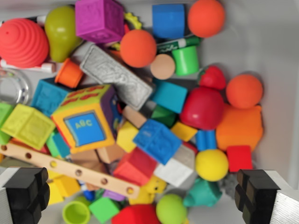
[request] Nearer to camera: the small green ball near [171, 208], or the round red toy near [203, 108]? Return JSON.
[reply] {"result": "round red toy"}
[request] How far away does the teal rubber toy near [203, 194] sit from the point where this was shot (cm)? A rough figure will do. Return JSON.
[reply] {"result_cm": 46}
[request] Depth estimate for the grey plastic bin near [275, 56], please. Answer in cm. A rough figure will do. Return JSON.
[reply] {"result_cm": 39}
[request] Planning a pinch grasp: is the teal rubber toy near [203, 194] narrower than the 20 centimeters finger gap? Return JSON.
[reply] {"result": true}
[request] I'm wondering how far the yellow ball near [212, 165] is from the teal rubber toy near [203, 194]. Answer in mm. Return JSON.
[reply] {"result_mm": 64}
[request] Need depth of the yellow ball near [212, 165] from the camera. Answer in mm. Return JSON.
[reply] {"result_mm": 436}
